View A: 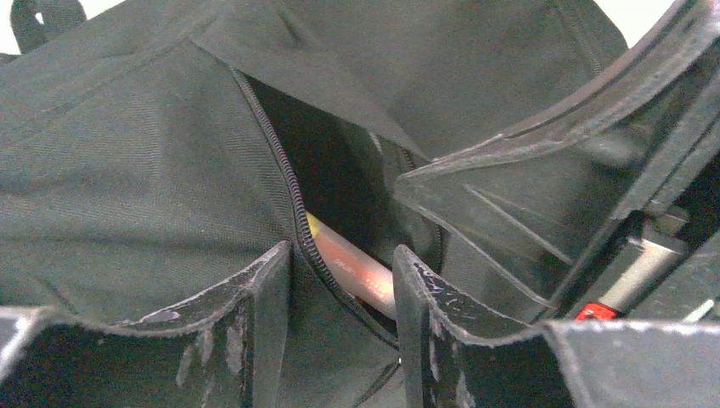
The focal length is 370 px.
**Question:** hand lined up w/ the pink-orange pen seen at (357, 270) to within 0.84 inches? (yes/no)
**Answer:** no

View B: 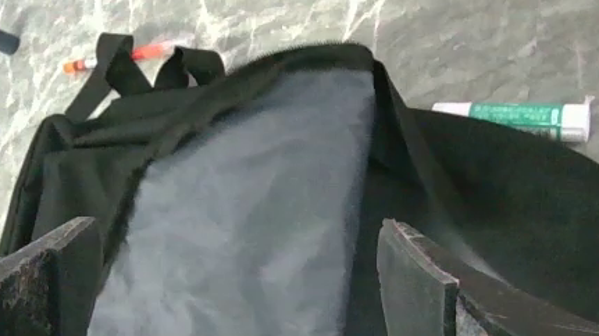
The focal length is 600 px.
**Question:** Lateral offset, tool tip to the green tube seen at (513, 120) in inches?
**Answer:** 5.5 inches to the right

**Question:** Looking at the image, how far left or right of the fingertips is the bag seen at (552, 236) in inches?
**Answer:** 5.2 inches to the right

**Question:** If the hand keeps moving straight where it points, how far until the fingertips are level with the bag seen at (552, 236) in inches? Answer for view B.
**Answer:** about 2.5 inches

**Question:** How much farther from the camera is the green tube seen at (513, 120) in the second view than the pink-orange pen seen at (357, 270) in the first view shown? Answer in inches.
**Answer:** 4.7 inches

